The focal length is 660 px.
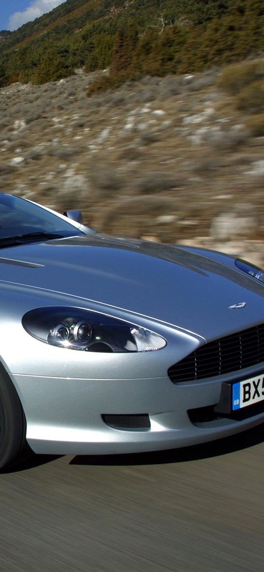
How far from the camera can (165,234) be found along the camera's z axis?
22.9 ft

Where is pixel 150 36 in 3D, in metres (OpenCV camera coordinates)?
(0.77, -10.32, 27.38)

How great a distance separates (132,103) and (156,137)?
23.4ft

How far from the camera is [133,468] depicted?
2.84m

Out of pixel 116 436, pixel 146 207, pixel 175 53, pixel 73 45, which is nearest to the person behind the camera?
pixel 116 436

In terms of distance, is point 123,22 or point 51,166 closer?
point 51,166

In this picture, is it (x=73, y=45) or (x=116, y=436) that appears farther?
(x=73, y=45)

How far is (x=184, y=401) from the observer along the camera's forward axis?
2.64 meters

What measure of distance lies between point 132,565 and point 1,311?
116 centimetres

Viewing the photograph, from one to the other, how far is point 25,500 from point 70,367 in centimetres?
56

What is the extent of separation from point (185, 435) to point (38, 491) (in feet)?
2.09

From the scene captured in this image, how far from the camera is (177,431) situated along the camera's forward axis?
265 cm

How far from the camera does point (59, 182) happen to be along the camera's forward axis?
35.5 feet

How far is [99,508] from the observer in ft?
8.29

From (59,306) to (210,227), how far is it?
4.25 meters

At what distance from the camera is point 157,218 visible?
7332 mm

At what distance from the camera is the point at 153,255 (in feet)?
12.2

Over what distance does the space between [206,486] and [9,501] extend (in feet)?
2.58

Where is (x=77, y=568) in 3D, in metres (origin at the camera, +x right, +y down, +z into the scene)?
(-0.17, 0.91, 2.13)

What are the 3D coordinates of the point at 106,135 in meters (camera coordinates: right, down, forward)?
(-0.60, -3.52, 15.43)

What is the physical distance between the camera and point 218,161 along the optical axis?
9.07 meters

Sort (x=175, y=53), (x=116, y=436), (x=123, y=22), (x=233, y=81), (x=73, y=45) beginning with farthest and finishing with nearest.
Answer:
(x=123, y=22) > (x=73, y=45) > (x=175, y=53) > (x=233, y=81) > (x=116, y=436)

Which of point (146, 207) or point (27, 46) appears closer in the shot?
point (146, 207)
